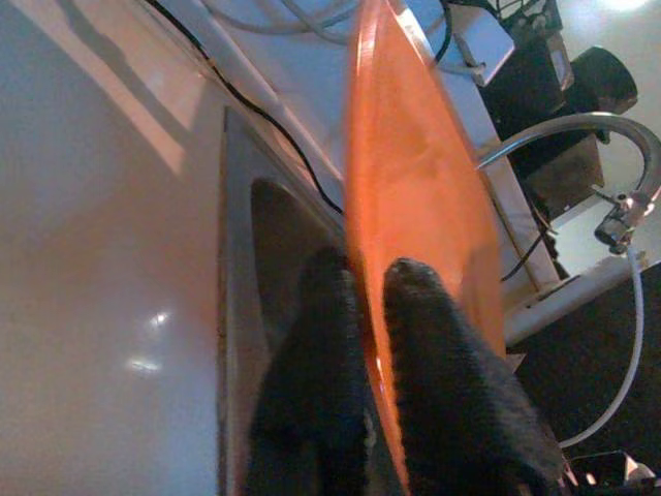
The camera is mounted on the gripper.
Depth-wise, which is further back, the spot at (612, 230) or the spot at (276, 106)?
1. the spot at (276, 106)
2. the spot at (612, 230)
1
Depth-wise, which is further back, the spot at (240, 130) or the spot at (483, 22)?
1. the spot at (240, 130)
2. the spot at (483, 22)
2
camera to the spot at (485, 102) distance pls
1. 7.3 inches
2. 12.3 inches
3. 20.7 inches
3
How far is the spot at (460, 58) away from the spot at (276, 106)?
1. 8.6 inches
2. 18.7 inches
1
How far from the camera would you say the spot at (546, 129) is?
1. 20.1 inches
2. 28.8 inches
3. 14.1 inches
1
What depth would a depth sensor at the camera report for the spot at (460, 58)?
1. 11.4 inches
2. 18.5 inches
2
